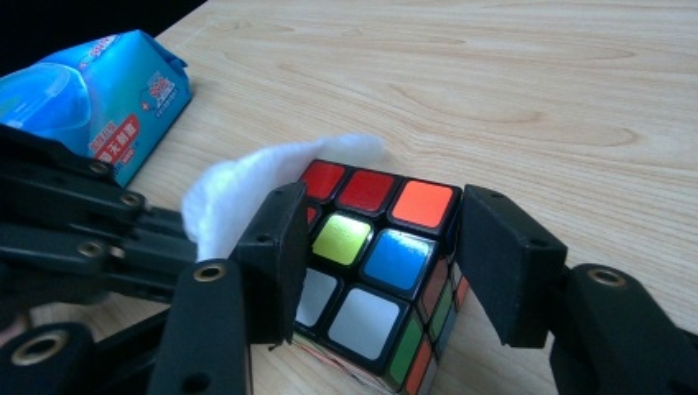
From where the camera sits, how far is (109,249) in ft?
0.341

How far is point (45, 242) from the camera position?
0.098 meters

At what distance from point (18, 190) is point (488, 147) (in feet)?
0.632

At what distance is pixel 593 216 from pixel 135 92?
297 mm

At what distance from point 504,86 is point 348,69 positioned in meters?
0.117

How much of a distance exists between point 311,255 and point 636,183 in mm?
141

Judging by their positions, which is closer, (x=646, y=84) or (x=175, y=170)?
(x=646, y=84)

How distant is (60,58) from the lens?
279mm

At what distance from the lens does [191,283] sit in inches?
2.45

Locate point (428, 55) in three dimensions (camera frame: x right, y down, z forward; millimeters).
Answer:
(57, -101, 253)

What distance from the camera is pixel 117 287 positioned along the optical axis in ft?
0.347

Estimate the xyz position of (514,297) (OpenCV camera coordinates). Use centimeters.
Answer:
(3.3, 2.0, 7.2)

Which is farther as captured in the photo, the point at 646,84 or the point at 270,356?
the point at 646,84

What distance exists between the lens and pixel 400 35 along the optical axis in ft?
0.928

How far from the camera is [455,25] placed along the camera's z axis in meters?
0.268

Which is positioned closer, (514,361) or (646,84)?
(514,361)

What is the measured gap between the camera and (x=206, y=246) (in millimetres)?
105

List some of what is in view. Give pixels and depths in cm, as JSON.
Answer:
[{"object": "blue wipes pack", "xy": [101, 91], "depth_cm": 24.2}, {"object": "black-framed cube", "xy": [379, 272], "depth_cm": 9.2}]
